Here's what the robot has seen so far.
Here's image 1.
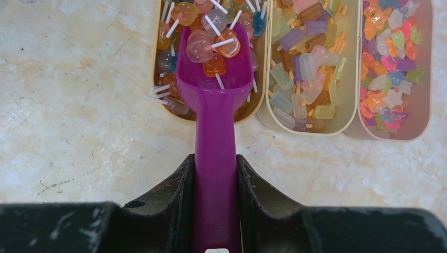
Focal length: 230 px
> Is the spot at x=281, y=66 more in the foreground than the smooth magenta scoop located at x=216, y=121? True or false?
false
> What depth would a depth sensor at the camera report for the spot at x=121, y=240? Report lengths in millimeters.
~38 millimeters
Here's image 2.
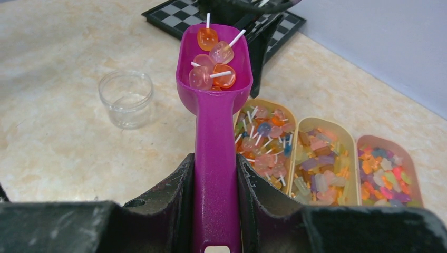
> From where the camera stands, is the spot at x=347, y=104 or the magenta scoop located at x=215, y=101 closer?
the magenta scoop located at x=215, y=101
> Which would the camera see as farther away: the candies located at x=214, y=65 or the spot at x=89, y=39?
the spot at x=89, y=39
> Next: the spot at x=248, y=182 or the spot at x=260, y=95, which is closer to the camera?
the spot at x=248, y=182
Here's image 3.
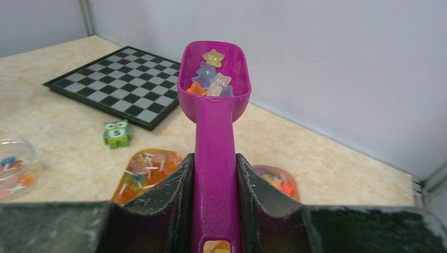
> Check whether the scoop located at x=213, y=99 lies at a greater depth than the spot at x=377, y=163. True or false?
false
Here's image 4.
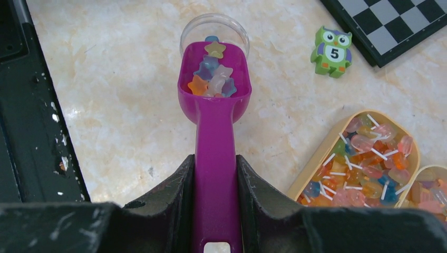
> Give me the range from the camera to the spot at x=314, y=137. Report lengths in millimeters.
~317 millimeters
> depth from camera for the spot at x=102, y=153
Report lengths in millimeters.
~287 millimeters
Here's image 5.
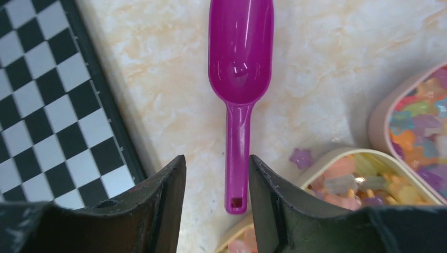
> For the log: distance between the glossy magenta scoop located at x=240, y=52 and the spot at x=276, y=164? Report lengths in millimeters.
~120 millimeters
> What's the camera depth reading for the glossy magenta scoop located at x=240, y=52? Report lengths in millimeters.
~205 millimeters
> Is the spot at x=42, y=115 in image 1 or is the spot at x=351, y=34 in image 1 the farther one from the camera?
the spot at x=351, y=34 in image 1
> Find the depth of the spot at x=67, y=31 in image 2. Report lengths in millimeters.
~506 millimeters
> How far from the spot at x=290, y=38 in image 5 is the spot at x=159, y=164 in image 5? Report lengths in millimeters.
~202 millimeters
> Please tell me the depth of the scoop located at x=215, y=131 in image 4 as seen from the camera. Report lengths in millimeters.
~134 millimeters
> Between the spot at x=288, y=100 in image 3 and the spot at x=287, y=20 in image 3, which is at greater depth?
the spot at x=288, y=100 in image 3
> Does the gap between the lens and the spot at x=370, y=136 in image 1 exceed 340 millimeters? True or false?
false
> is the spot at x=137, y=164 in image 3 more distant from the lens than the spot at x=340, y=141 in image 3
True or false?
false
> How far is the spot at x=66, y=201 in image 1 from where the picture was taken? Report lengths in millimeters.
~211 millimeters
